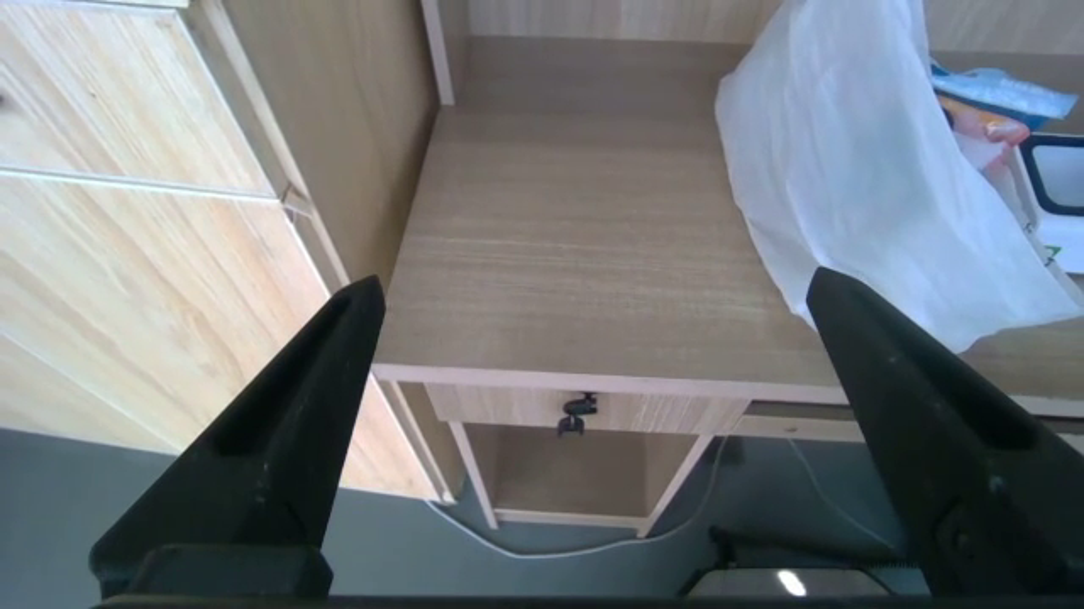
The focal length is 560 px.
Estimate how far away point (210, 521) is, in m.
0.072
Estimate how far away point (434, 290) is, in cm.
47.0
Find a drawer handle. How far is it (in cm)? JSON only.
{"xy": [581, 406], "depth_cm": 46.7}
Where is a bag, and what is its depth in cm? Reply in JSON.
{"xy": [868, 202], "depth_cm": 39.2}
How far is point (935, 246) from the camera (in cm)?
36.2
